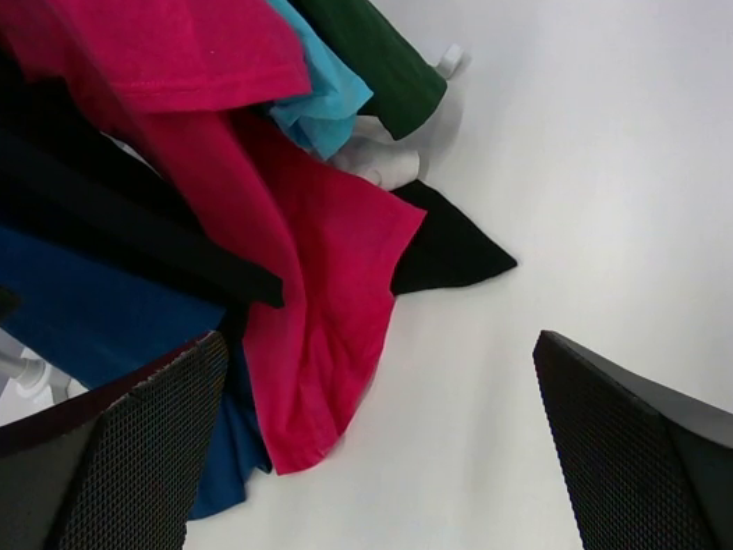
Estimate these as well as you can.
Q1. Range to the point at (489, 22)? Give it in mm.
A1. 573

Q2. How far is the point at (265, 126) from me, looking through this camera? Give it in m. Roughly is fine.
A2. 0.51

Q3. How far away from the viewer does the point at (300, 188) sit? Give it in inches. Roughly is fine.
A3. 20

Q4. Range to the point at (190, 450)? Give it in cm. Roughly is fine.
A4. 12

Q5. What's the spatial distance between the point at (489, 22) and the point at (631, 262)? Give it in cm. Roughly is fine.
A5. 33

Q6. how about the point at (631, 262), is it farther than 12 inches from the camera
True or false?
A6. true

